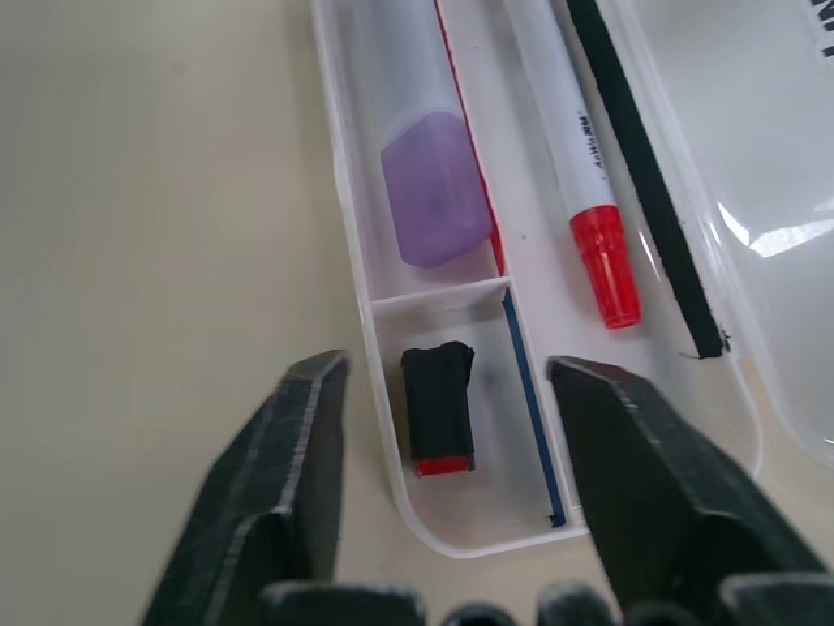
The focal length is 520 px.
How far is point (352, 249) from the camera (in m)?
0.144
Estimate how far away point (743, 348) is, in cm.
12.9
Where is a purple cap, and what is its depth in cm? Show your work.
Pixel: (420, 148)
Opposite edges: (417, 121), (451, 260)
Size in pixels = √((451 - 417)² + (260 - 121)²) = 143 px
True size ≈ 3.9 cm
Depth = focal length · true size / size in pixels = 520 · 3.9 / 143 = 14.2 cm
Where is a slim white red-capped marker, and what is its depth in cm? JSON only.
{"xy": [576, 155], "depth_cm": 14.4}
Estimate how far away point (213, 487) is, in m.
0.064
